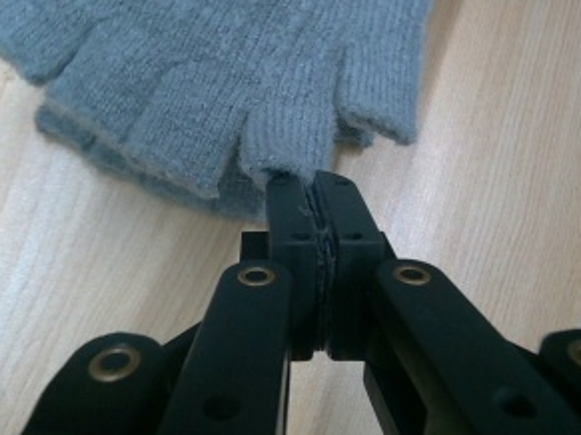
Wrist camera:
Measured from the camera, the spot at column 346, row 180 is 10.7 cm away.
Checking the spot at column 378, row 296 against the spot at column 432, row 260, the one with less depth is the spot at column 378, row 296.
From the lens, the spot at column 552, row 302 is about 16.8 cm away.
